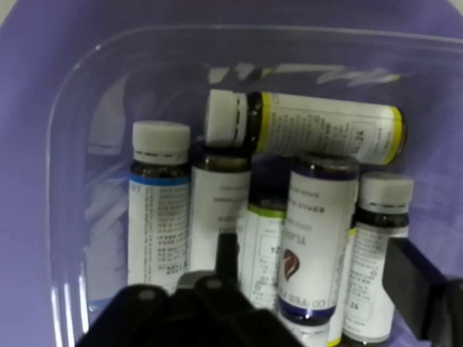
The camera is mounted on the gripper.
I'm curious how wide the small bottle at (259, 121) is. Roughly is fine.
2 centimeters, roughly.
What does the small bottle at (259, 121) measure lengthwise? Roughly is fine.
8 centimeters.
